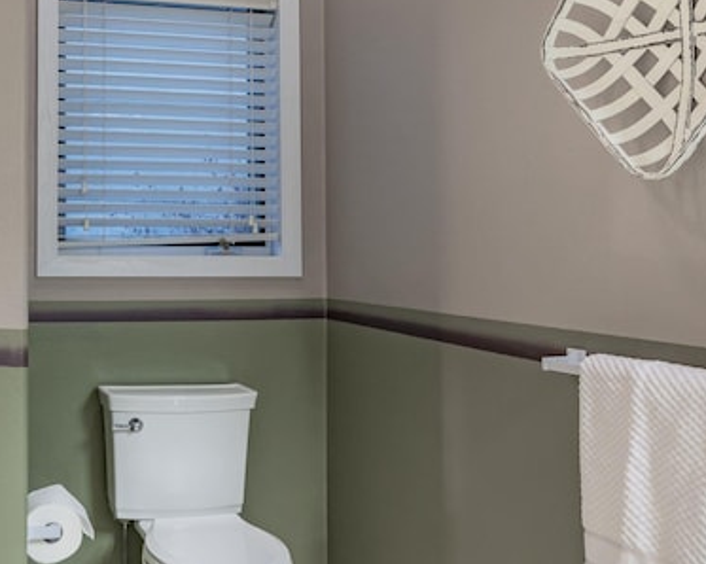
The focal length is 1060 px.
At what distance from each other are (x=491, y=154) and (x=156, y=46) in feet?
4.47

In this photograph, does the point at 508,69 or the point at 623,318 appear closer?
the point at 623,318

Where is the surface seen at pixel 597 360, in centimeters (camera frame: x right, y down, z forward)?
(44, 14, 198)

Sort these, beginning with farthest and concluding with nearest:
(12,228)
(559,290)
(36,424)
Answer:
(36,424)
(559,290)
(12,228)

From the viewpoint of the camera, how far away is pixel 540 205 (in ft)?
7.66

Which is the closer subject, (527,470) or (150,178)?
(527,470)

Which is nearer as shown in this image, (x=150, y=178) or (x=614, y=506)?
(x=614, y=506)

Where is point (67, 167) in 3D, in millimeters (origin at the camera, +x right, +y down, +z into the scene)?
(-894, -359, 3271)

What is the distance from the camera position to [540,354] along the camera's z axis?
2.31 meters

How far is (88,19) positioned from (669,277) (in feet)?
6.89

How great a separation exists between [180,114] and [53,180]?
1.53 ft

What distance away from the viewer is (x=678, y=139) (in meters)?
1.84

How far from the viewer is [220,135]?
3452mm

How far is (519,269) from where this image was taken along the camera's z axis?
2.41m

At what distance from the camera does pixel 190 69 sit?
3.42m

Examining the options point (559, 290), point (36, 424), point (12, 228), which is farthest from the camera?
point (36, 424)

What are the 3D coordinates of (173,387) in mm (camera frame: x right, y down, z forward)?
(-562, 328, 3293)

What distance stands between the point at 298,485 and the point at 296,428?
0.62 feet

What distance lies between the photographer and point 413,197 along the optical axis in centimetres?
290

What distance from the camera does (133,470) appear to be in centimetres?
306

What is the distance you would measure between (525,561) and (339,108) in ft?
5.36

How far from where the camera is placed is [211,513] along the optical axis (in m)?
3.12

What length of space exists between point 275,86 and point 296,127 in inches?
6.1
